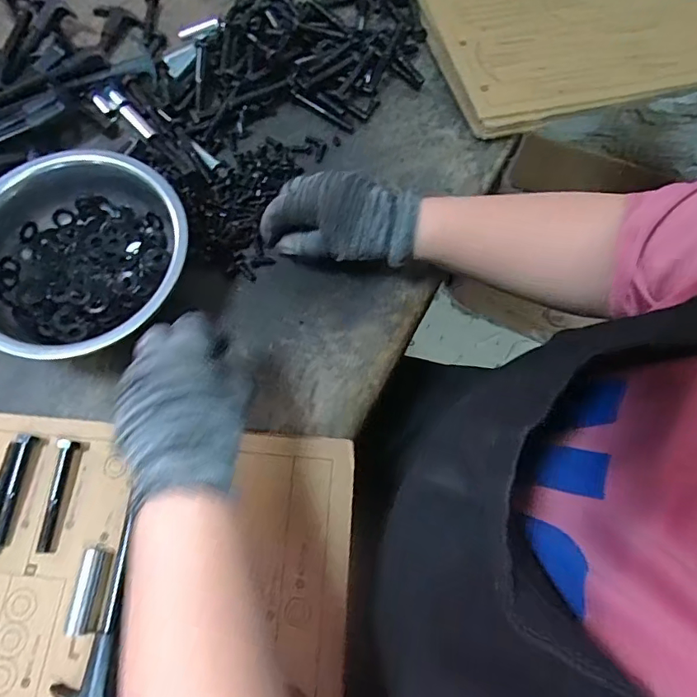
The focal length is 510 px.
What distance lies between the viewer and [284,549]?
1.190 ft

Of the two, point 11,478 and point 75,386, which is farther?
point 75,386

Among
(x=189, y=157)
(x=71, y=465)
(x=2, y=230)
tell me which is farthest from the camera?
(x=189, y=157)

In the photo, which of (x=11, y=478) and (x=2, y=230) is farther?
(x=2, y=230)

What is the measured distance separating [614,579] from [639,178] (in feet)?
3.830

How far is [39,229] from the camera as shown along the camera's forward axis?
42.8cm

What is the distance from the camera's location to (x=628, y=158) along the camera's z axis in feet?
3.642

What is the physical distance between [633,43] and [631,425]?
518mm

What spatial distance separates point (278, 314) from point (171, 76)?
11.90 inches

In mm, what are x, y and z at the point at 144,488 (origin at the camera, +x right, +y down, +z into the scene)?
(-108, 73, 266)

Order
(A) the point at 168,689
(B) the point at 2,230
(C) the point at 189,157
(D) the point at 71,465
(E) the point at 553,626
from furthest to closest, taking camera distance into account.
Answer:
(C) the point at 189,157, (B) the point at 2,230, (D) the point at 71,465, (A) the point at 168,689, (E) the point at 553,626

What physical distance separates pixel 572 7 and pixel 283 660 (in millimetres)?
702

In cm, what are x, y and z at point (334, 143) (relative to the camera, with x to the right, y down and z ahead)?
(-1.6, -20.8, 50.7)

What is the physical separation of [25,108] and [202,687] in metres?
0.507

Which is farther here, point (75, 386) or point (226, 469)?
point (75, 386)

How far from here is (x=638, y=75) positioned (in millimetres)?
533

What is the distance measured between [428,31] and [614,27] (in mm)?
203

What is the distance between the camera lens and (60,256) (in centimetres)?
42.9

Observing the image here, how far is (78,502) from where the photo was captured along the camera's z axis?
1.193 feet

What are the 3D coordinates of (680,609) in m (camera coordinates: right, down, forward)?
(0.103, 0.081, 0.175)

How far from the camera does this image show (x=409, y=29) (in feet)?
1.867

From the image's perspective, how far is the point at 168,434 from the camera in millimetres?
274

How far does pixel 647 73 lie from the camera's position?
0.534 metres
